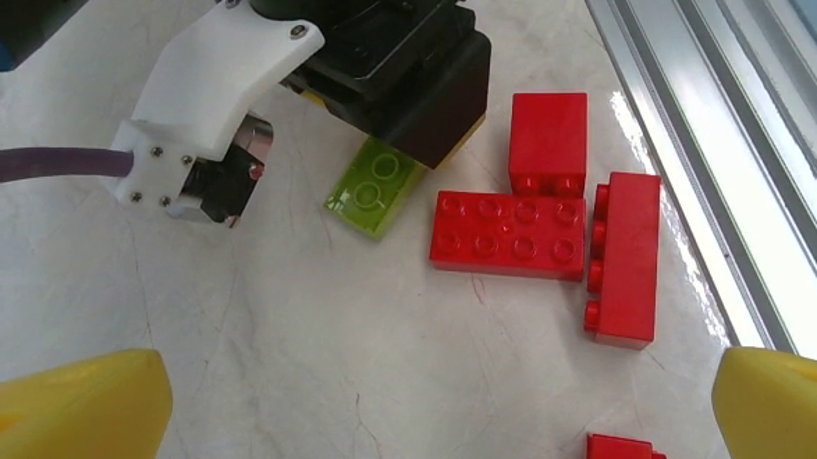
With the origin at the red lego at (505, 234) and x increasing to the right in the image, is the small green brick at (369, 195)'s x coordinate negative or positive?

negative

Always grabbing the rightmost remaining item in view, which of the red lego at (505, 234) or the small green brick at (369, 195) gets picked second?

the small green brick

